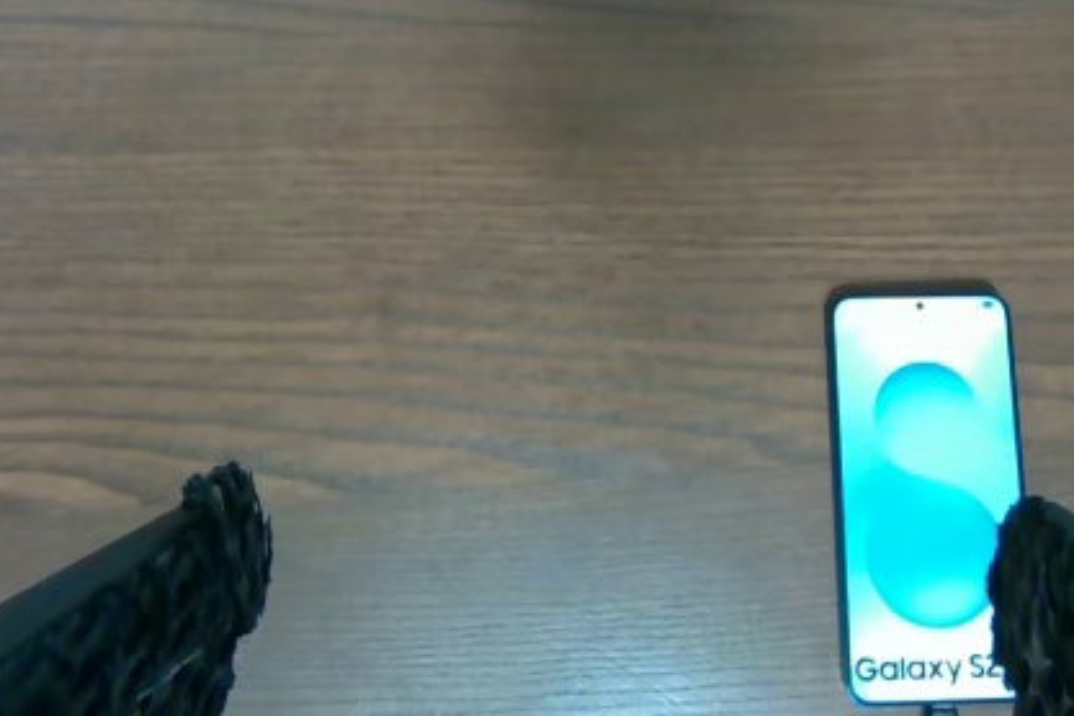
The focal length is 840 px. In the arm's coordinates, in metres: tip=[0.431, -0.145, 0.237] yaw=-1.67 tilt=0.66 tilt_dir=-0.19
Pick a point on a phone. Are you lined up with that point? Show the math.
Phone: at (923, 392)
Spot straight below the gripper: (581, 461)
Offset right in the image ≈ 0.135 m
Offset up in the image ≈ 0.027 m
Image right, in the arm's axes = (cos(yaw), sin(yaw)) = (cos(-1.67), sin(-1.67)) = (-0.099, -0.995)
Image up, in the arm's axes = (-sin(yaw), cos(yaw)) = (0.995, -0.099)
Move = offset right · image right + offset up · image up = 0.135 · (-0.099, -0.995) + 0.027 · (0.995, -0.099) = (0.013, -0.137) m
Target = tip + move = (0.431, -0.145) + (0.013, -0.137) = (0.444, -0.282) m
Length of the move = √(0.013² + (-0.137)²) = 0.138 m
Lined up (within 0.02 m)? 0.138 ≥ 0.02, so no
